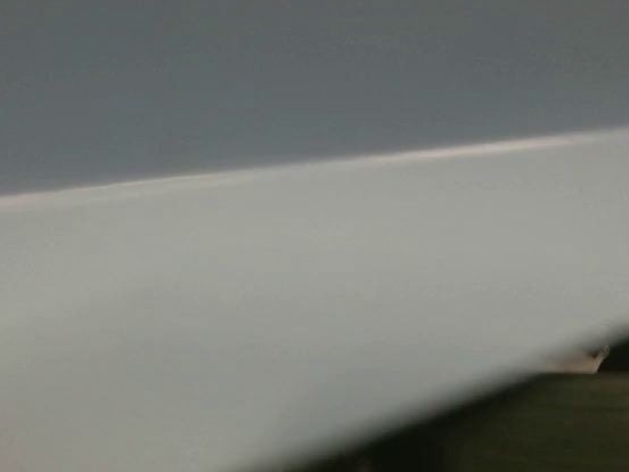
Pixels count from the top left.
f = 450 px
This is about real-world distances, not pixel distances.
**I'm wondering how far the spot at pixel (625,456) is from the spot at pixel (596,442).**
~2 mm.

**Where along the depth axis is the spot at pixel (552,388), counting from the camera?**
~33 mm.

**From where this photo was taken, how far away is the spot at pixel (625,456)?**
~30 mm.

**Let me know the depth of the spot at pixel (508,444).**
~31 mm.

**Give me the depth of the spot at pixel (596,442).**
~31 mm.

**Estimate the camera's range to the spot at pixel (471,457).**
~36 mm.

